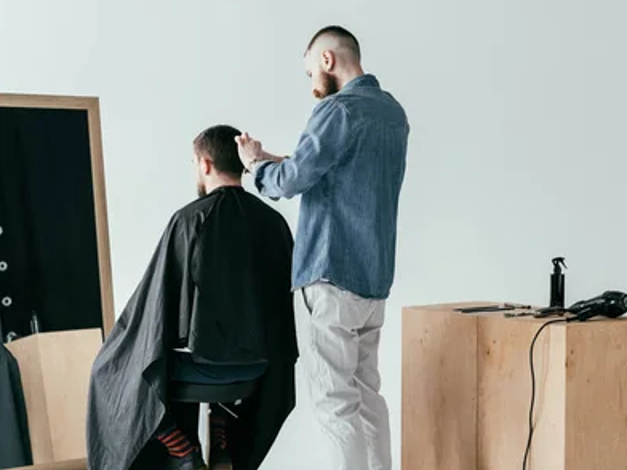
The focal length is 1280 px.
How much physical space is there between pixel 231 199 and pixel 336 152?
1.52ft

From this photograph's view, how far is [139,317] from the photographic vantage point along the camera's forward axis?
410 cm

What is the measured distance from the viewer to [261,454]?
431cm

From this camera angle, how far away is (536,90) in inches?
265

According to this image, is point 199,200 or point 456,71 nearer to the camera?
point 199,200

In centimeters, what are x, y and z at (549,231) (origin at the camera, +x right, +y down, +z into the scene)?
(119, -2, 653)

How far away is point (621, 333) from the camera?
3.90 metres

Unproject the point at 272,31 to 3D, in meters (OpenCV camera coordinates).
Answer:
(-0.22, -1.08, 6.77)

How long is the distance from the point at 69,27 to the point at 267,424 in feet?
10.4

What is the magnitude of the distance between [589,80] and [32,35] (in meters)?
2.90

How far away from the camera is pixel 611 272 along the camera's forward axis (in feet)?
21.3

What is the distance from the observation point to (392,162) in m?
3.88

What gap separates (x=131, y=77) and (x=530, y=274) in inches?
90.4

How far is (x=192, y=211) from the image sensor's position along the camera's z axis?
13.2 ft

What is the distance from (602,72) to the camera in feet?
22.0

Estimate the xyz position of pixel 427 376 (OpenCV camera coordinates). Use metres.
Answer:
(0.37, 0.46, 4.20)

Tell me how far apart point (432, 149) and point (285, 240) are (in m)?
2.67

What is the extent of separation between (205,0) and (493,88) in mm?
1587

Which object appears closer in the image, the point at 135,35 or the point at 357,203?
the point at 357,203

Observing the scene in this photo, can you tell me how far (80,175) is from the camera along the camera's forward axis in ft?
16.2

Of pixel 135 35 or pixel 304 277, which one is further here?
pixel 135 35
